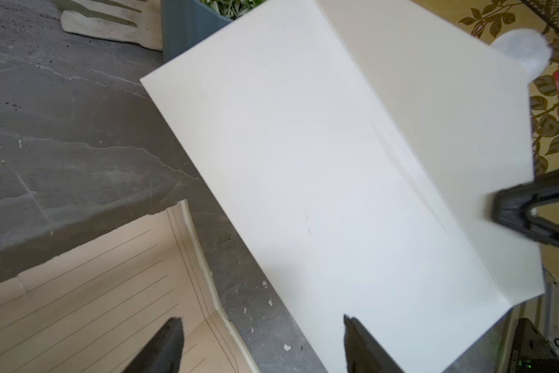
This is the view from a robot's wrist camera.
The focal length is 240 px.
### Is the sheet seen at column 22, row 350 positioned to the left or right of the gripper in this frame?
Confirmed: left.

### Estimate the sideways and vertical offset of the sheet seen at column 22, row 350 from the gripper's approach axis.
It's 0.132 metres left and 0.047 metres down.

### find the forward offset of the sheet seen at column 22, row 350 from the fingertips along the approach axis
Around 0.022 metres to go.

